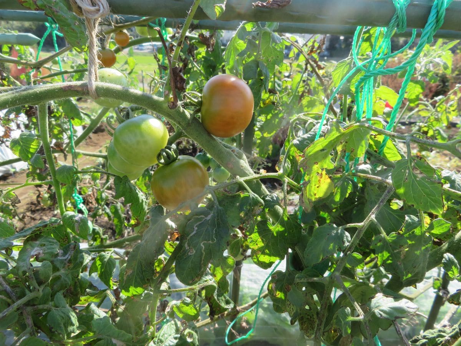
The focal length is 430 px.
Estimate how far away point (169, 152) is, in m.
0.426
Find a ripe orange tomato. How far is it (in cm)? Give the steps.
Location: (226, 105)
Endpoints: (224, 137), (228, 74)
Span in pixels = sqrt((228 - 224)^2 + (137 - 74)^2) = 63 px
True span ≈ 6.1 cm
Distance = focal length * true span / span in pixels = 430 * 6.1 / 63 = 41.6 cm
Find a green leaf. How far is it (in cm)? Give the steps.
Location: (145, 255)
Endpoints: (128, 295), (162, 207)
Span in pixels = sqrt((162 - 128)^2 + (295 - 207)^2) = 94 px
True span ≈ 8.7 cm
Distance = focal length * true span / span in pixels = 430 * 8.7 / 94 = 39.8 cm
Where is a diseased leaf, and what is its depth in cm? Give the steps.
Location: (202, 243)
Endpoints: (184, 283), (218, 207)
Span in pixels = sqrt((218 - 184)^2 + (283 - 207)^2) = 83 px
True span ≈ 7.4 cm
Distance = focal length * true span / span in pixels = 430 * 7.4 / 83 = 38.3 cm
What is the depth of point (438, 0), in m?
0.372
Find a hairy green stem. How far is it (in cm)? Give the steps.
Location: (48, 152)
Endpoints: (39, 103), (69, 239)
Span in pixels = sqrt((69 - 39)^2 + (239 - 103)^2) = 139 px
True span ≈ 15.8 cm
Distance = focal length * true span / span in pixels = 430 * 15.8 / 139 = 48.9 cm
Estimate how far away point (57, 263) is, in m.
0.417
